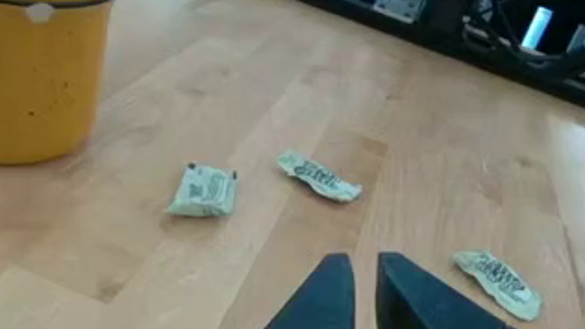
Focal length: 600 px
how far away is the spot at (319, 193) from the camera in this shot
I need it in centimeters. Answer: 39.0 cm.
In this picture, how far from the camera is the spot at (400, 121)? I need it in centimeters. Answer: 51.9 cm.
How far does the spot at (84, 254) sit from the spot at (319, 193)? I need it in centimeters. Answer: 15.5 cm.
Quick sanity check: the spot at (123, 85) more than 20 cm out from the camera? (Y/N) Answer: Y.
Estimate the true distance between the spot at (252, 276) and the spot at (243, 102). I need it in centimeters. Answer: 19.4 cm.
